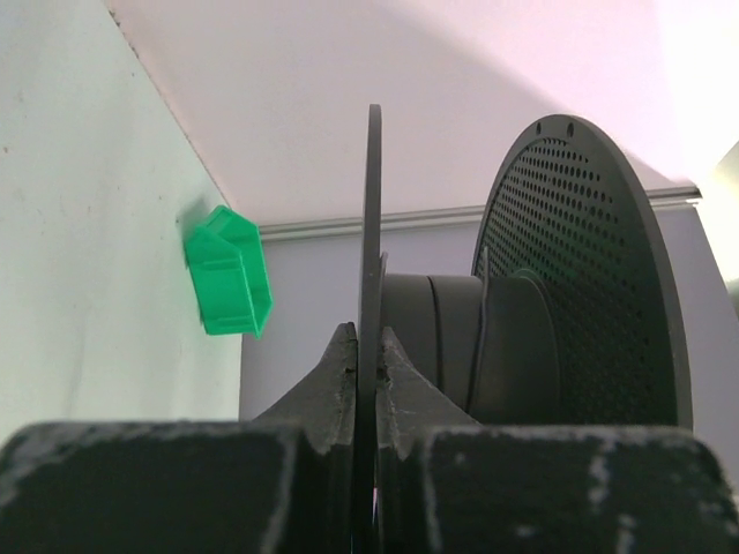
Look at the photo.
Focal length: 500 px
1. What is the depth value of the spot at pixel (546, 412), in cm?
It's 15.5 centimetres away.
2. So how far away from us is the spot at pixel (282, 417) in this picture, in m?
I'd say 0.083 metres.
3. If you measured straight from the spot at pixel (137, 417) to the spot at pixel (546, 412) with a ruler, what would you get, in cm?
Around 49.3 centimetres.
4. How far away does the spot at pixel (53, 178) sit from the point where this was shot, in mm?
Around 429 millimetres.
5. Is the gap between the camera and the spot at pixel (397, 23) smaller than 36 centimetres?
no
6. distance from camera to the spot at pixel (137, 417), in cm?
Maybe 52.9 centimetres.
